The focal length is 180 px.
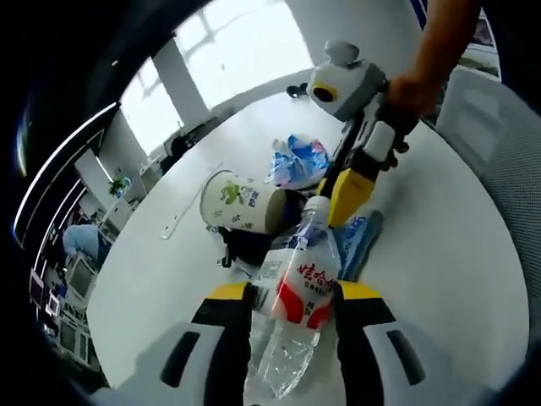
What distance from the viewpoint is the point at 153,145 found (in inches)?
117.36

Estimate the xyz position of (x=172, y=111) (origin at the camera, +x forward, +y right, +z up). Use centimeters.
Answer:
(241.4, -213.0, 178.4)

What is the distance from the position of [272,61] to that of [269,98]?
95.0 centimetres

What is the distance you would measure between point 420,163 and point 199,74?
304.8 centimetres

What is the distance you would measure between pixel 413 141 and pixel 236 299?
35.7 centimetres

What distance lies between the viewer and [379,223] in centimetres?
16.3

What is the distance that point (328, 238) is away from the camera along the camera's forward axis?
0.14 meters

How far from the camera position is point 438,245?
12.8cm

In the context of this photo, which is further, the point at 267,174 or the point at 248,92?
the point at 248,92

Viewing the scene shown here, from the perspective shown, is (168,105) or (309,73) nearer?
(309,73)

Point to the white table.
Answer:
[473, 254]

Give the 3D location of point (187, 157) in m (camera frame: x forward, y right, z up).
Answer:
(0.843, -0.559, 0.278)

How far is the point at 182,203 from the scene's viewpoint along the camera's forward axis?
41.3 cm

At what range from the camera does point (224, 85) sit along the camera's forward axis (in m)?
2.06

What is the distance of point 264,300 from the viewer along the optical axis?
0.341ft

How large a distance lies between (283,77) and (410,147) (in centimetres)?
231.9

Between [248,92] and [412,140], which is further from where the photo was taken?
[248,92]

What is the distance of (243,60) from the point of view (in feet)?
5.76
